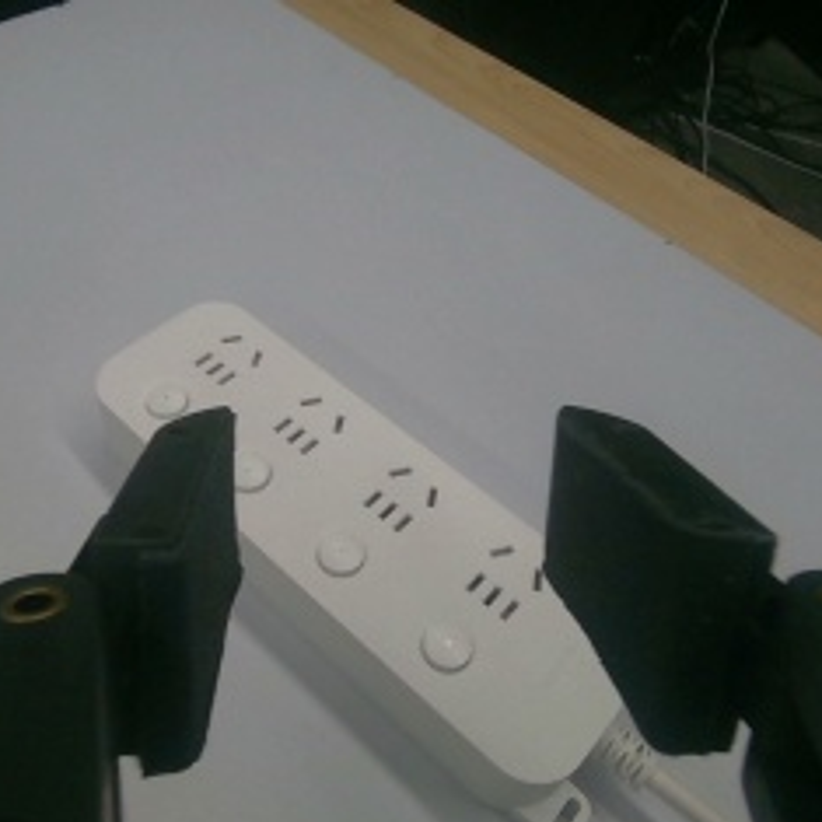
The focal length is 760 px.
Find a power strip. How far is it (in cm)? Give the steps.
Pixel: (355, 526)
Endpoints: (151, 333), (598, 746)
Size in pixels = √((598 - 151)² + (746 - 333)²) = 609 px
Actual size ≈ 19.8 cm
Distance = focal length · actual size / size in pixels = 760 · 19.8 / 609 = 24.7 cm
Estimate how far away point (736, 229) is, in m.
0.40
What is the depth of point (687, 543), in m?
0.07
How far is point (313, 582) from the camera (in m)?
0.23
